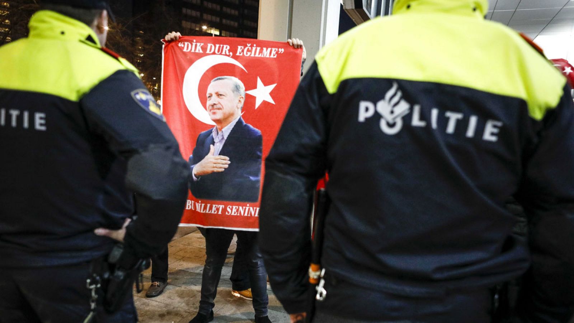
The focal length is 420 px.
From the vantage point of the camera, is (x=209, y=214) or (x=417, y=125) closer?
(x=417, y=125)

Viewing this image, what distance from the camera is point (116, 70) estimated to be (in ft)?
4.98

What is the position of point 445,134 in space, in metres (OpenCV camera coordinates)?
(0.43, -0.07, 1.14)

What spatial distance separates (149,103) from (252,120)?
173cm

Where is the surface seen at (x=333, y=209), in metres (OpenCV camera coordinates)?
(0.14, 0.15, 1.30)

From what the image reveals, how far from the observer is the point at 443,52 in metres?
1.15

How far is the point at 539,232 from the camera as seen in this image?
1274 millimetres

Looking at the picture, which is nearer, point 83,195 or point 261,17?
point 83,195

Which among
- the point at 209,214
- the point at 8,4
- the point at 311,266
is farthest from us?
the point at 8,4

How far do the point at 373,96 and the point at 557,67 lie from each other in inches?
95.8

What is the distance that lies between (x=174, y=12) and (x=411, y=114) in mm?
14150

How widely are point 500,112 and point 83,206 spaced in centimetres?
137

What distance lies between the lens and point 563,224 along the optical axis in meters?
1.22

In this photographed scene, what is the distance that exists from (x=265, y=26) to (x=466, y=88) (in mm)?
3484

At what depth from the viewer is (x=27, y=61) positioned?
1483 millimetres

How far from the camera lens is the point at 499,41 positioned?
3.78 ft

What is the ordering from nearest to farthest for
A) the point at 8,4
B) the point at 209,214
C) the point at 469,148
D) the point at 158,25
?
the point at 469,148, the point at 209,214, the point at 8,4, the point at 158,25

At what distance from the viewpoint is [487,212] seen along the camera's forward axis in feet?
3.84

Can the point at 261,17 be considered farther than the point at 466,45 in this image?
Yes

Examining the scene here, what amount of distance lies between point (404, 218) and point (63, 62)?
1.23 m

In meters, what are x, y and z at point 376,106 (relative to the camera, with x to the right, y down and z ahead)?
(0.25, -0.15, 1.17)

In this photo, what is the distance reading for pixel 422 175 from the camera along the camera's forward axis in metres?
1.16

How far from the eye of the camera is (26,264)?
4.75 ft
